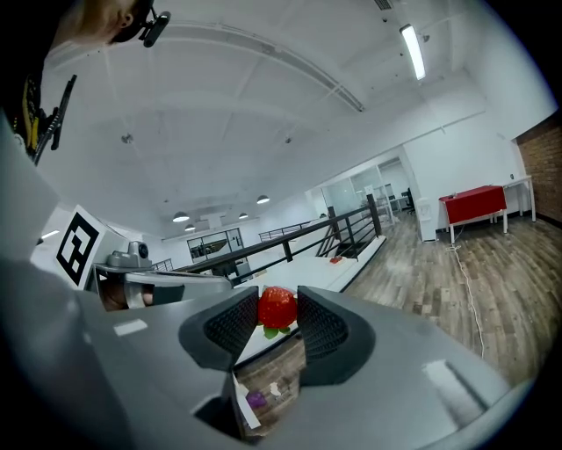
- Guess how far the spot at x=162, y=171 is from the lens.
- Depth: 3.1 m.
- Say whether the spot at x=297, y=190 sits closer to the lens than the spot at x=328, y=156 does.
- no
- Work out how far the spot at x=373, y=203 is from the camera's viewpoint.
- Estimated at 3.1 m.
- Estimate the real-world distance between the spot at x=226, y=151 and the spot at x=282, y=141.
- Straight line: 1.7 m.
